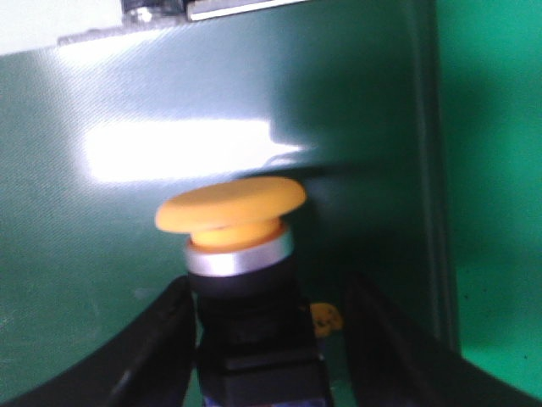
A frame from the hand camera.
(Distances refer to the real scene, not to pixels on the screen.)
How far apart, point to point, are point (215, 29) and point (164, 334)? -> about 10.1cm
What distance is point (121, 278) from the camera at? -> about 15.9cm
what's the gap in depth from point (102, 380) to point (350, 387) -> about 8.4cm
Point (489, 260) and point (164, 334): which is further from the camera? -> point (489, 260)
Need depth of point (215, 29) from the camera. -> about 14.1cm
